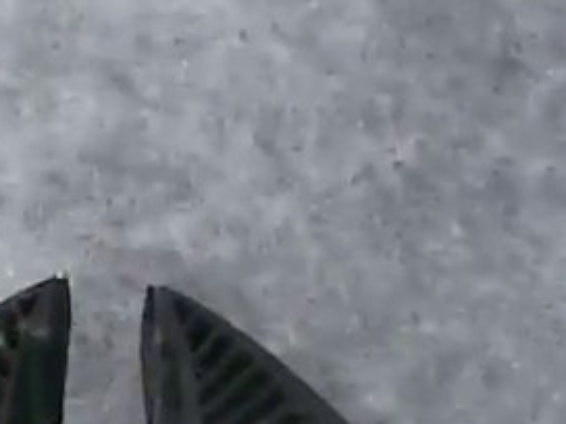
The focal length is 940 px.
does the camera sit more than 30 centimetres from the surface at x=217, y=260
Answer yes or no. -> no
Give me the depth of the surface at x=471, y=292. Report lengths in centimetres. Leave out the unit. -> 15.7
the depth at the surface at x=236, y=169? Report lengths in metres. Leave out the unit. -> 0.149
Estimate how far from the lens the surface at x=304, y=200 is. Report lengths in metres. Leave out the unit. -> 0.152
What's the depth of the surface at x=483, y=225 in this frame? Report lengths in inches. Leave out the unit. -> 6.2
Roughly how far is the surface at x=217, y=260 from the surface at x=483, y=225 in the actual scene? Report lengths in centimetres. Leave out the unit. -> 4.4
